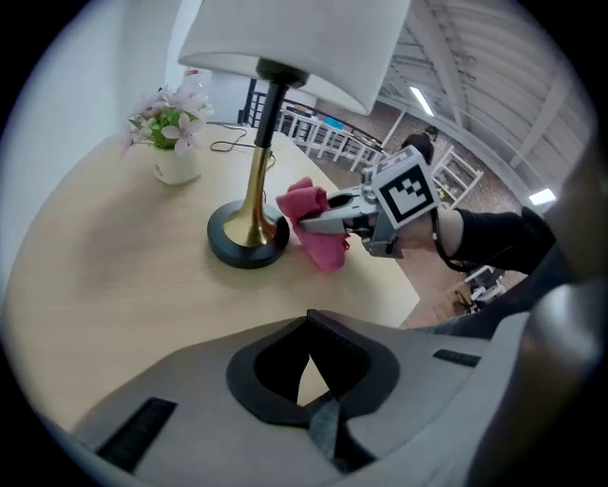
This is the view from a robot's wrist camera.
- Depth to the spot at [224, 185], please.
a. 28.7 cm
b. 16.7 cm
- a
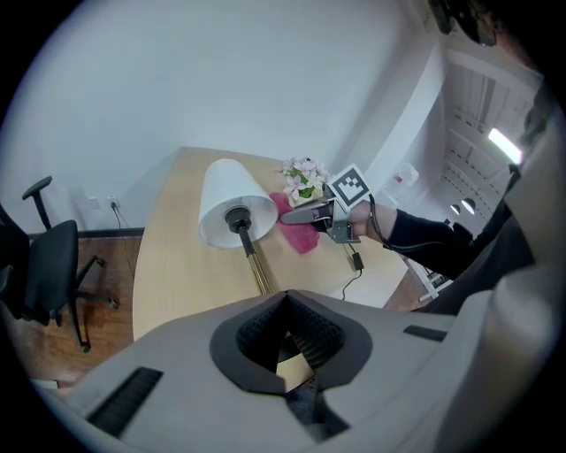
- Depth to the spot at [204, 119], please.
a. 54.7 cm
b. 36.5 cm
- a
